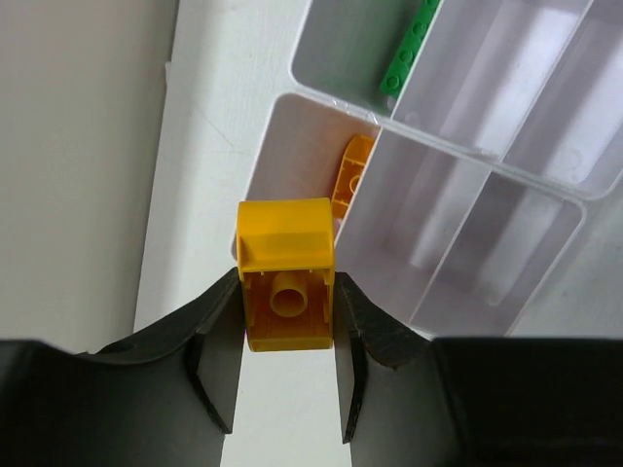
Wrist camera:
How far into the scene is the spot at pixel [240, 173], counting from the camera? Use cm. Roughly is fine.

36 cm.

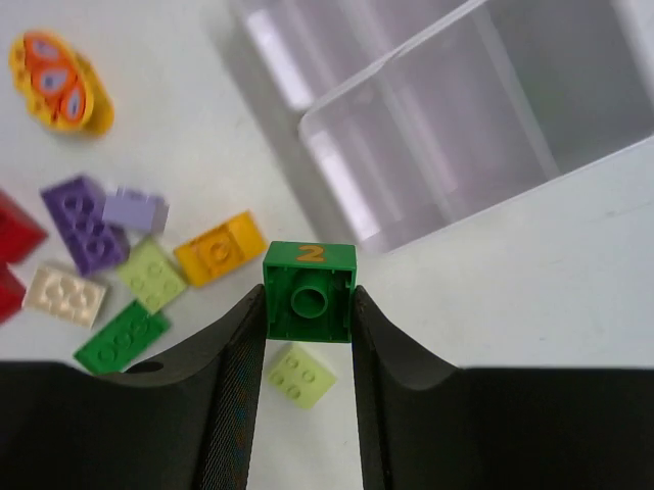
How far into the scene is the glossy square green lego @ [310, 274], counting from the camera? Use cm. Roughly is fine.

14 cm.

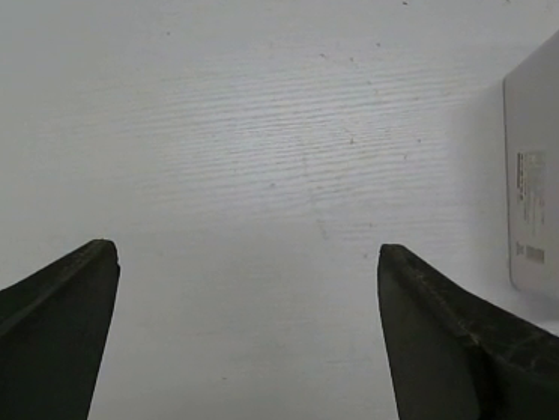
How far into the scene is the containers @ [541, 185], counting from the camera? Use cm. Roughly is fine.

33 cm.

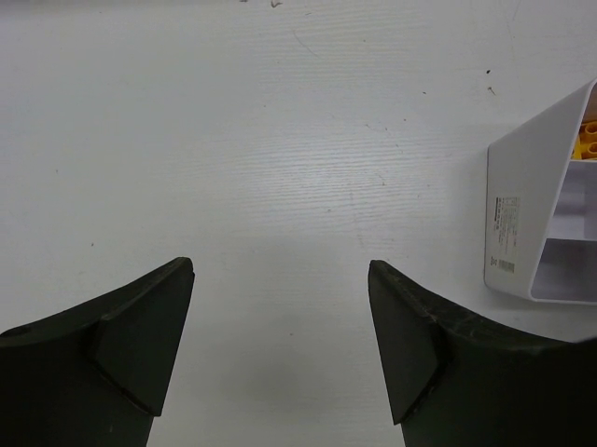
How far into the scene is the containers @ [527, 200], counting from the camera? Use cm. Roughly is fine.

28 cm.

